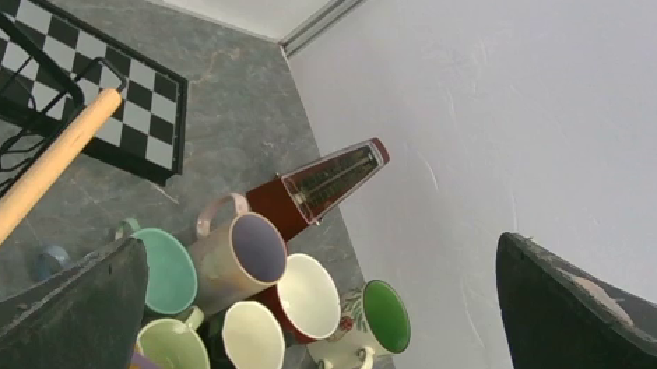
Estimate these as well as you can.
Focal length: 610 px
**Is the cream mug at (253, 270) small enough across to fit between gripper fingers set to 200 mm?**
yes

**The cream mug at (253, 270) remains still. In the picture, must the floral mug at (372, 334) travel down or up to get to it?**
up

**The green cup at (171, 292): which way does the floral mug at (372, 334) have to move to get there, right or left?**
left

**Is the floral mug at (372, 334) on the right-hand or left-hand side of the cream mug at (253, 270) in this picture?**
right

